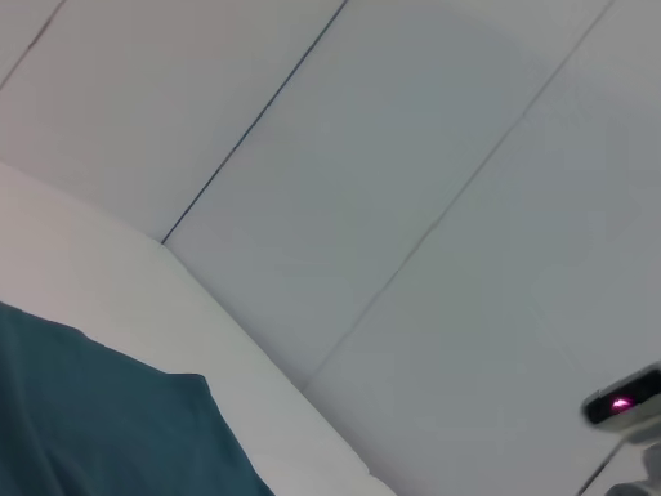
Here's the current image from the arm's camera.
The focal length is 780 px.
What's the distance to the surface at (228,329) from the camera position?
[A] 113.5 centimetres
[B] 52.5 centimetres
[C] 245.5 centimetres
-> A
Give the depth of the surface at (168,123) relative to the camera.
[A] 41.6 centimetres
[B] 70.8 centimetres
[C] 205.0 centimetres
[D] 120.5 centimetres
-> D
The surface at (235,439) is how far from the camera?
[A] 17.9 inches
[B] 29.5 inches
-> B
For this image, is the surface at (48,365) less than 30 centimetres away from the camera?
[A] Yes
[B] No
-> B
